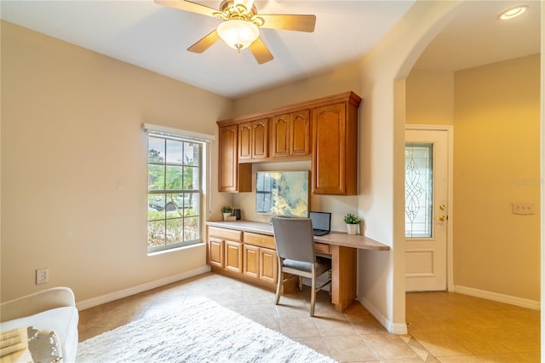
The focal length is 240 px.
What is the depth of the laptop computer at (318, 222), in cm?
297.5
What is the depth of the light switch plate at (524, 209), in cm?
263.7
